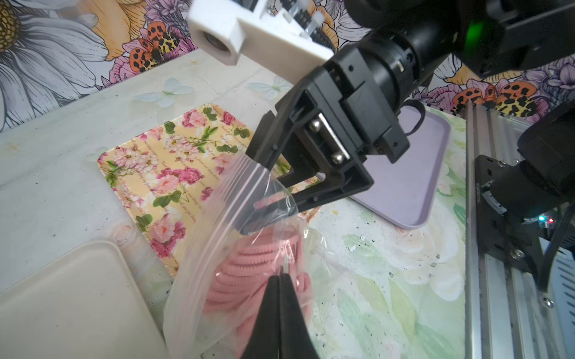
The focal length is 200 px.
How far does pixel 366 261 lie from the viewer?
251mm

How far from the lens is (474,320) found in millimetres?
219

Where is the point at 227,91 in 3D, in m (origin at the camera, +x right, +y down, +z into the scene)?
(-0.125, -0.178, 0.466)

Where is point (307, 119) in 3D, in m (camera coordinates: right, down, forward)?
(0.013, -0.026, 0.104)

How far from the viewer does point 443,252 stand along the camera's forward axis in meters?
0.264

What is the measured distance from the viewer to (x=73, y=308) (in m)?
0.200

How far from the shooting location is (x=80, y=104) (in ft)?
1.319

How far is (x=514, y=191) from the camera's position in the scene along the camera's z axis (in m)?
0.274

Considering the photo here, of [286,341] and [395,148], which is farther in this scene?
[395,148]

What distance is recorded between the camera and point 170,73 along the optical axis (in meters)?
0.499

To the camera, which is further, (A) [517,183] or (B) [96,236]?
(A) [517,183]

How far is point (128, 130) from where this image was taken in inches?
14.35

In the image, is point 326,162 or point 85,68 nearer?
point 326,162

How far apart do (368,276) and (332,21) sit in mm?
614

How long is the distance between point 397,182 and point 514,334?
19.6 centimetres

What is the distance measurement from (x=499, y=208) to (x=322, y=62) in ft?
1.167

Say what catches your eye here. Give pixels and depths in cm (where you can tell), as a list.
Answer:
- purple tray [414,173]: 34.4 cm
- ziploc bag [199,264]
- cream tray [62,295]: 20.6 cm
- cookies [246,264]
- floral tray [149,161]: 31.9 cm
- worktop [47,155]: 31.8 cm

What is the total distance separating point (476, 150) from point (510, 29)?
0.374 metres
